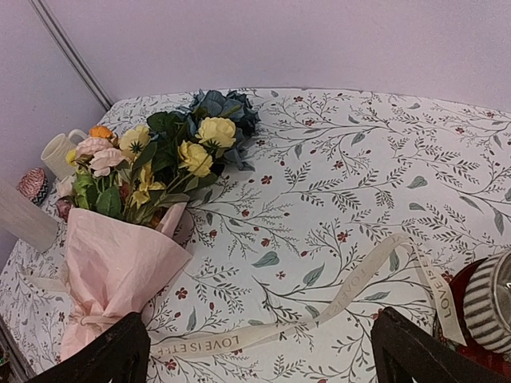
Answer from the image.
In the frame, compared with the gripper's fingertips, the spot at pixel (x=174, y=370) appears lower.
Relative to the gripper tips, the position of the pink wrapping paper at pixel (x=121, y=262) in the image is higher.
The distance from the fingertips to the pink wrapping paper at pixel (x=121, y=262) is 11 inches.
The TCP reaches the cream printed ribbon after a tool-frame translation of 0 inches left, 7 inches down and 5 inches forward.
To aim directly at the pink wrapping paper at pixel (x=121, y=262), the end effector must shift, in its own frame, down.
